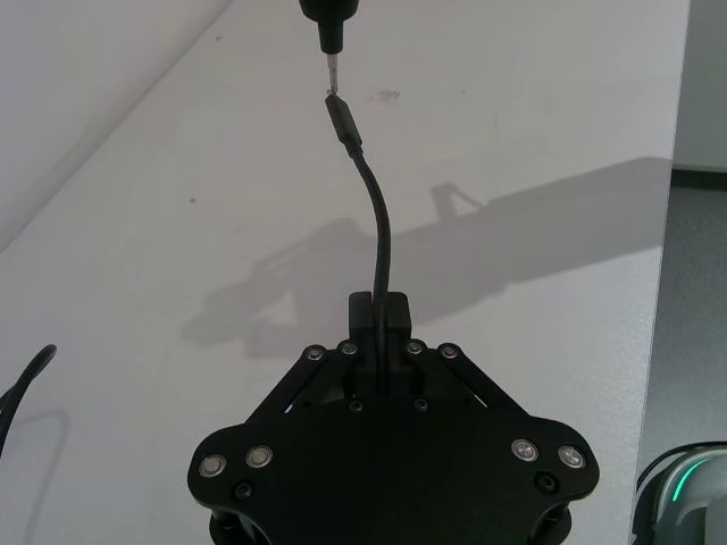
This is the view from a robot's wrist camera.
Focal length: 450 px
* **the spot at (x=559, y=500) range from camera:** 0.091 m
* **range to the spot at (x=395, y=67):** 0.404 m
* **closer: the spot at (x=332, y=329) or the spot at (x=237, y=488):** the spot at (x=237, y=488)
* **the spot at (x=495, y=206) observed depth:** 0.282 m
